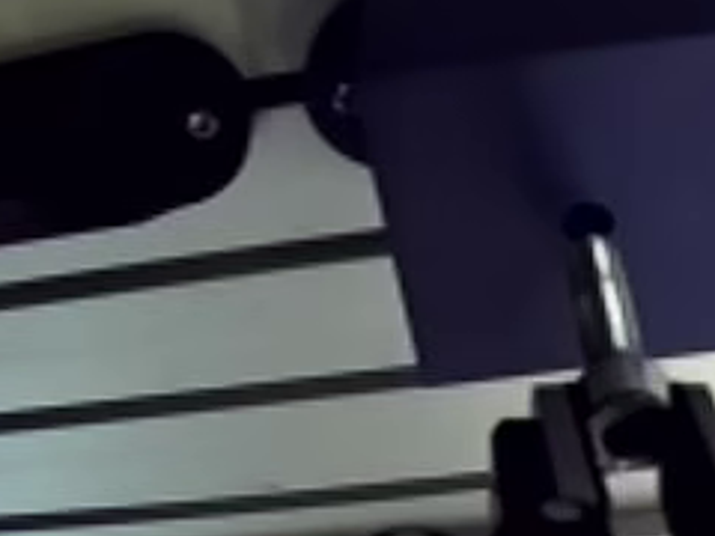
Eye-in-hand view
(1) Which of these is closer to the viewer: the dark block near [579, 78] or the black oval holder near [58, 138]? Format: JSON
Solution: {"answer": "dark block"}
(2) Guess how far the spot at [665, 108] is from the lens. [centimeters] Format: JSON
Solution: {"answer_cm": 19.3}
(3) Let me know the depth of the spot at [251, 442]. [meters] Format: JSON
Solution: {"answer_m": 0.355}
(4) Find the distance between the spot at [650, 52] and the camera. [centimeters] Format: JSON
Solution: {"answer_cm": 18.7}
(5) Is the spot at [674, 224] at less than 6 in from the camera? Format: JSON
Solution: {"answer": false}
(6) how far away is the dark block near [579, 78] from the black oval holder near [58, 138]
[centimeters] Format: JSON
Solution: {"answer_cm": 13.6}
